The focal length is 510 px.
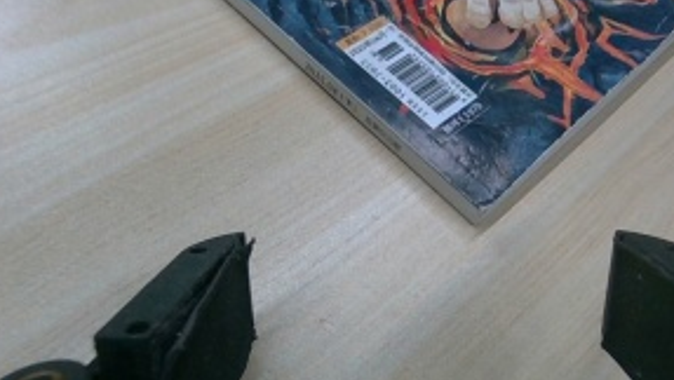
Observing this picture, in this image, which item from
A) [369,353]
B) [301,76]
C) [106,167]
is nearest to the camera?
[369,353]

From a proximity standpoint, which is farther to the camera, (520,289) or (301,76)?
(301,76)

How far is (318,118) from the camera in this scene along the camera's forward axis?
0.480 feet

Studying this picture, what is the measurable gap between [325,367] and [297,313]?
0.046ft

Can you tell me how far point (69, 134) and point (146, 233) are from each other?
0.036 metres

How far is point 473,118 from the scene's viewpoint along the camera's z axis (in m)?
0.140

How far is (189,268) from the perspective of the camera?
7.8 centimetres

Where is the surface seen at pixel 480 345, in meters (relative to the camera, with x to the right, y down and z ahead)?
(0.034, 0.037, 0.114)

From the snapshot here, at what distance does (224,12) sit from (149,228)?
0.076 m

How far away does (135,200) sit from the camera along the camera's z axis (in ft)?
0.422

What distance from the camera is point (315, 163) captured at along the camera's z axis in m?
0.138

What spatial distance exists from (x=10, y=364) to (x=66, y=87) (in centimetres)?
7.3

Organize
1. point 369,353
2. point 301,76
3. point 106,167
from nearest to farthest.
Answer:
1. point 369,353
2. point 106,167
3. point 301,76

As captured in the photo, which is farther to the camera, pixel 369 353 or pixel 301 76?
pixel 301 76

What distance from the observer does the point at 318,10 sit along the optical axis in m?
0.156

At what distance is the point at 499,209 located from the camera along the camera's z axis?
135mm

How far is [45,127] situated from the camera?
0.452 ft

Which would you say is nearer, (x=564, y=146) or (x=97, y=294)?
(x=97, y=294)

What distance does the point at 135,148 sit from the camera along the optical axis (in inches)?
5.37

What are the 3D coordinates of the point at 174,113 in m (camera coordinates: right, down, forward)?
(-0.043, -0.020, 0.143)

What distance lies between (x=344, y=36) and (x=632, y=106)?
0.314 ft

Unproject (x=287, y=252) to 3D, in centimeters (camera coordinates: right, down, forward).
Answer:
(-1.2, 1.5, 12.4)

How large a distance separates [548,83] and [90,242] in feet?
0.424
